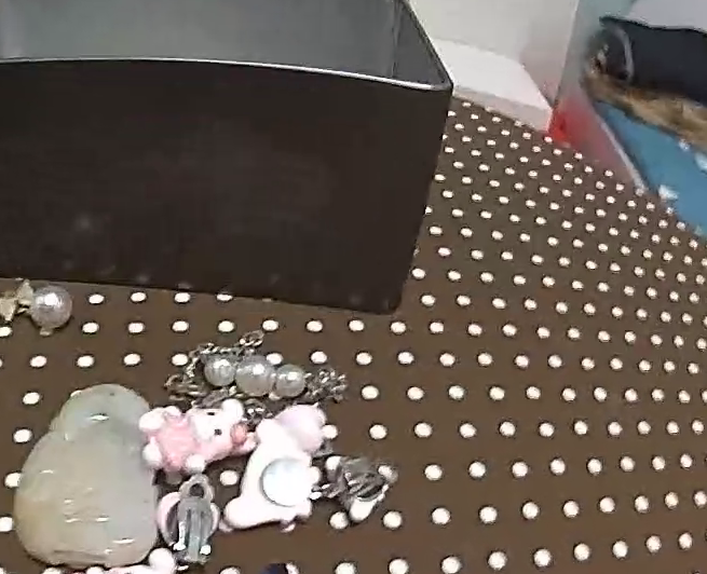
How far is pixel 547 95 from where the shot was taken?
1.557 m

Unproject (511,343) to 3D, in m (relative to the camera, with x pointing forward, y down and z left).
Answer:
(0.195, 0.015, -0.047)

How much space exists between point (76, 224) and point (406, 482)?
0.107 metres

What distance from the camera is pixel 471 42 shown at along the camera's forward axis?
1.492 metres

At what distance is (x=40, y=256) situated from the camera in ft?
0.565

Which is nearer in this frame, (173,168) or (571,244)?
(173,168)

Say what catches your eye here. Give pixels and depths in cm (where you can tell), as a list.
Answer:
- pale jade pendant [85, 495]: 11.9 cm
- pearl chain [253, 376]

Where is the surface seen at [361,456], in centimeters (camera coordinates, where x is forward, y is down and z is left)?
(14.6, 3.7, -0.2)

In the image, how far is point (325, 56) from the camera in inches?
9.25

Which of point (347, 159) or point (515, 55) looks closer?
point (347, 159)

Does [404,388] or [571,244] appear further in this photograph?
[571,244]

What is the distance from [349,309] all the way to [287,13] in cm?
11.0

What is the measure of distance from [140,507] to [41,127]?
0.094 meters

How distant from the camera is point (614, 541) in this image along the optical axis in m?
0.150

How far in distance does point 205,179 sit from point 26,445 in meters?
0.077

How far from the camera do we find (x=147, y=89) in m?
0.144

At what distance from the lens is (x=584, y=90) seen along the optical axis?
1.381 meters

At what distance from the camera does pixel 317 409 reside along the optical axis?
0.149m
